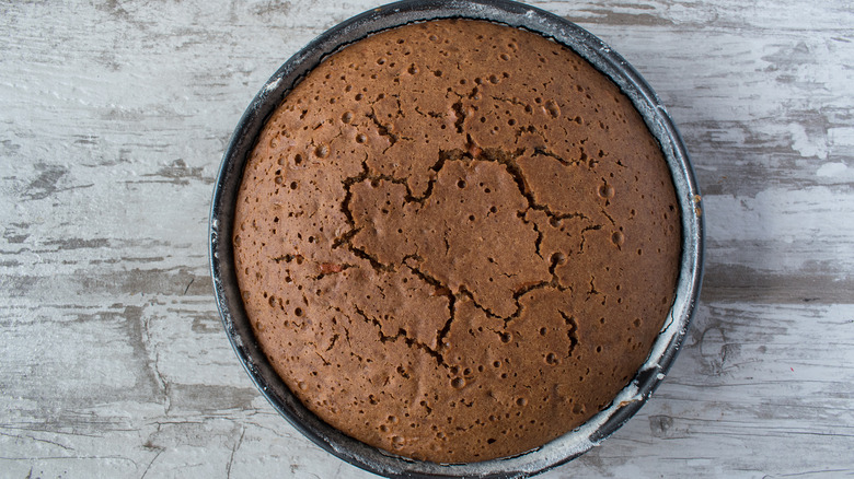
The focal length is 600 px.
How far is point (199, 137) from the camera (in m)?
0.440
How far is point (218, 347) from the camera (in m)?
0.438
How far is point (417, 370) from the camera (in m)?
0.312
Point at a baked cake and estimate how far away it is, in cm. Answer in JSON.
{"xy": [457, 240], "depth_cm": 30.3}
